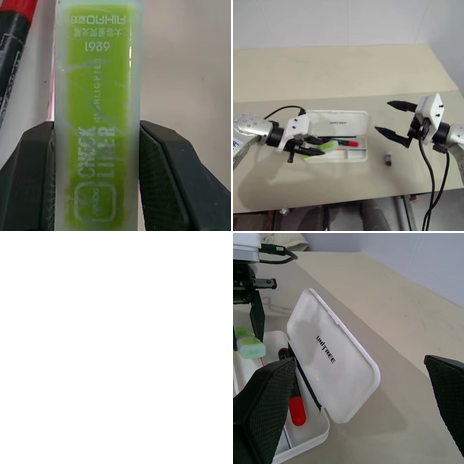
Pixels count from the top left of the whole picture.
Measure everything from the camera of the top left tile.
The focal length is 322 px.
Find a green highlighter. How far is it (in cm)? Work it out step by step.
Pixel: (98, 96)
Opposite edges: (56, 140), (138, 141)
Size in pixels = √((138 − 56)² + (141 − 140)²) = 82 px
Real size ≈ 2.3 cm
Depth = focal length × real size / size in pixels = 322 × 2.3 / 82 = 9.0 cm
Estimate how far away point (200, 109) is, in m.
0.170
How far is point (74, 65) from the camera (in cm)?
9.0
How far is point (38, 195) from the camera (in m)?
0.064
